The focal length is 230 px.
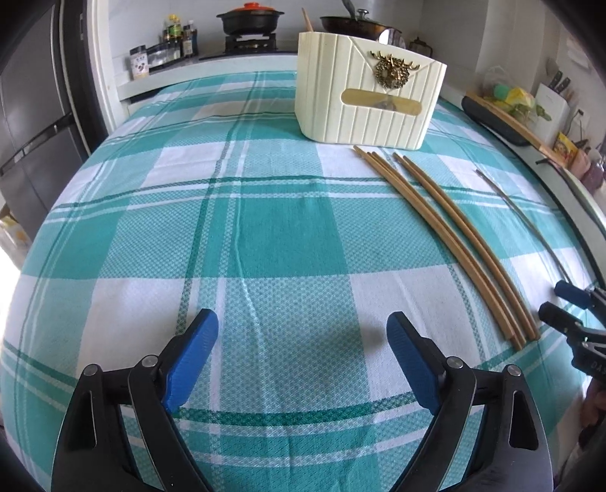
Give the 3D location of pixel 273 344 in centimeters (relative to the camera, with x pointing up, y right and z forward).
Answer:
(-4.7, -1.4, 11.1)

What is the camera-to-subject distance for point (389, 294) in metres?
0.132

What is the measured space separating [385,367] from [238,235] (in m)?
0.121

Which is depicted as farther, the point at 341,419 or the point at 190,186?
the point at 190,186

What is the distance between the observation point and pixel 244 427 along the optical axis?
0.083 m

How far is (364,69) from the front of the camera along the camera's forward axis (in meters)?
0.169

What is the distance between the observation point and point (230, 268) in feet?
0.445

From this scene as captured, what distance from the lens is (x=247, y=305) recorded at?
0.123 metres

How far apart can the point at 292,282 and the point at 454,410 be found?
0.105m

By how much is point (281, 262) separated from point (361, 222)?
6.8 cm

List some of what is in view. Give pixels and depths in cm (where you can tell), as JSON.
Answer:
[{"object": "knife block", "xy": [552, 100]}, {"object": "cream ribbed utensil holder", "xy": [366, 96], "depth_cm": 19.6}]

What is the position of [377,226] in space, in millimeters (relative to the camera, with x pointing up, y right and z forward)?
(17, 56, 165)

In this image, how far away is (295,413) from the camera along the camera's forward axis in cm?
9.0

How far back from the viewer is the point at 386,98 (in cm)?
19.7

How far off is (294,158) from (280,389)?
0.194 meters

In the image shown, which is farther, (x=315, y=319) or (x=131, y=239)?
(x=131, y=239)

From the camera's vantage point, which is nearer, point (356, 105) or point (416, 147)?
point (356, 105)

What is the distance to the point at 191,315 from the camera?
4.55 inches
